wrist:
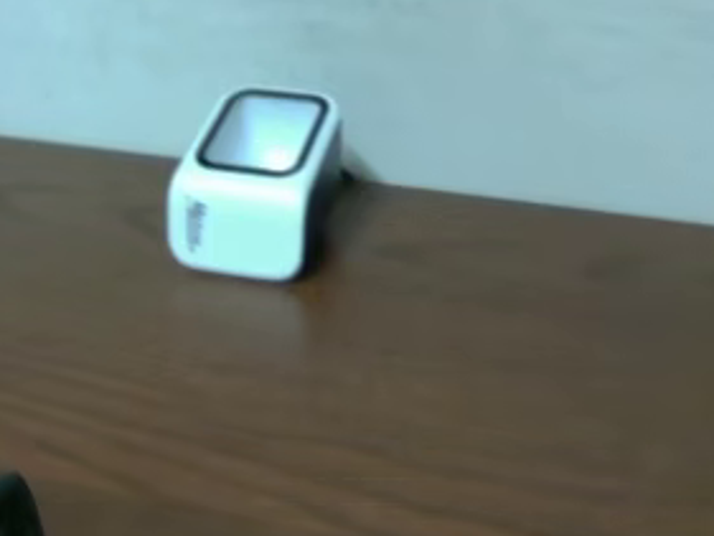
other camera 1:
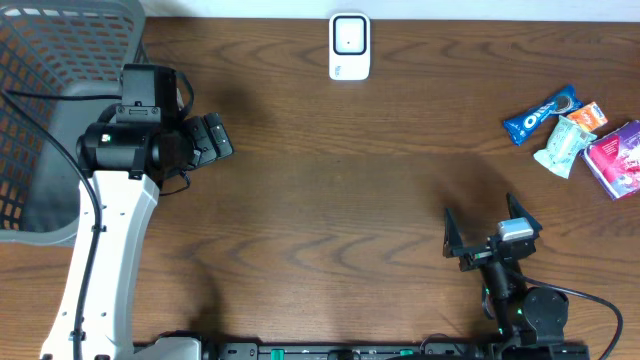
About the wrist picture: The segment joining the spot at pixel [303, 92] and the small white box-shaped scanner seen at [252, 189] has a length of 10.2 centimetres.
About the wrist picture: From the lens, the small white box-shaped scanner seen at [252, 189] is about 50.4 centimetres away.
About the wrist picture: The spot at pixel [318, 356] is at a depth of 45.8 centimetres.
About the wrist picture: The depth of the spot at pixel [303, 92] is 57.0 centimetres.
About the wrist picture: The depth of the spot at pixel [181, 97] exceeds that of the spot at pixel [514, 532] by 30.4 centimetres.
